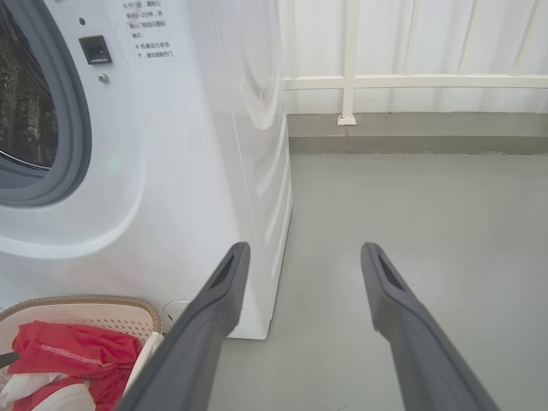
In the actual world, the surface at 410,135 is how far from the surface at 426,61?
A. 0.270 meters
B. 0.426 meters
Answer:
A. 0.270 meters
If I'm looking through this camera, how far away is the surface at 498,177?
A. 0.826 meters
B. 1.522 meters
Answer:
A. 0.826 meters
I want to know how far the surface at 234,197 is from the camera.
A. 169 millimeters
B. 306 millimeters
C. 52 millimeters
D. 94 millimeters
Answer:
B. 306 millimeters
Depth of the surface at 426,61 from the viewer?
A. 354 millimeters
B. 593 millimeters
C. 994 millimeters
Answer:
C. 994 millimeters
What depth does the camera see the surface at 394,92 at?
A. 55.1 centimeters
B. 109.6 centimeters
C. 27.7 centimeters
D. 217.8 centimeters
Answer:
B. 109.6 centimeters
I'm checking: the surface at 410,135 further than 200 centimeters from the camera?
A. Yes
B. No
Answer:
B. No
